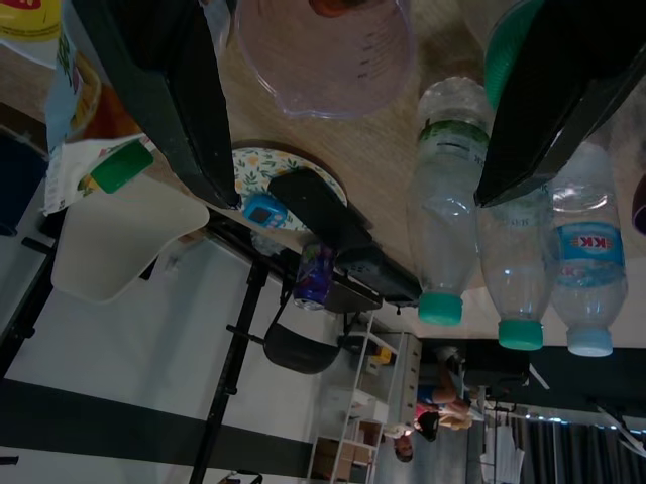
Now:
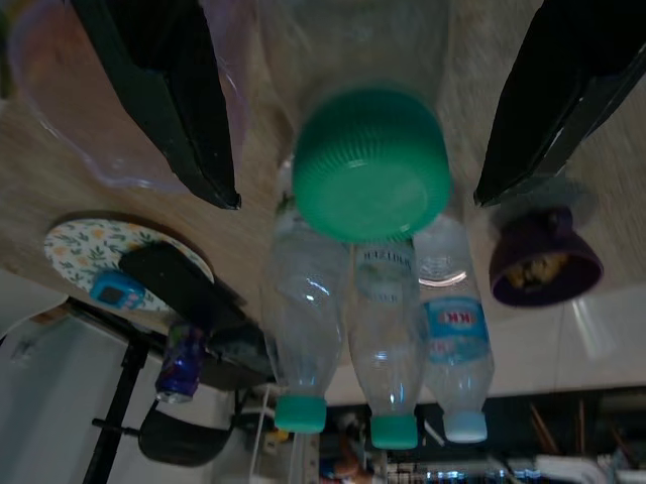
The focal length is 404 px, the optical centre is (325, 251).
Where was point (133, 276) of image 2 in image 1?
[279, 199]
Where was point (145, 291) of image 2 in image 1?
[287, 212]
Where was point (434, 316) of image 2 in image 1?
[567, 239]
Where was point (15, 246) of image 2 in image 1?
hidden
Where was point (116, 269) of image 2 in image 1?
[265, 192]
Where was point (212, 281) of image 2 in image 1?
[345, 205]
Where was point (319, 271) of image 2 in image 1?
[461, 192]
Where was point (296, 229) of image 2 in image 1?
[439, 153]
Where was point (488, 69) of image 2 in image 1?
out of view
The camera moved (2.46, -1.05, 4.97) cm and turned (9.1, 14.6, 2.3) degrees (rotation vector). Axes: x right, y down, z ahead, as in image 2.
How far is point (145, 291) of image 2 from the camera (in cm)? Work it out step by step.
Same point in image 1: (287, 212)
Lens distortion: small
Without the rotation = (287, 212) rotated by (-9.1, -14.6, -2.3) degrees = (178, 280)
Parallax in x = 178 − 145 = 33 px
Pixels from centre = 178 − 325 = -147 px
Depth = (focal length × move right − pixels from centre × move ahead) / parallax = (404 × 2.46 − (-147) × 4.97) / 33 = (993.84 − (-730.59)) / 33 = 1724.43 / 33 = 52.3 cm
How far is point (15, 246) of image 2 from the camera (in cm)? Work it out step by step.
Same point in image 1: hidden, so can't triangulate
Depth by eye ≈ 46.8 cm
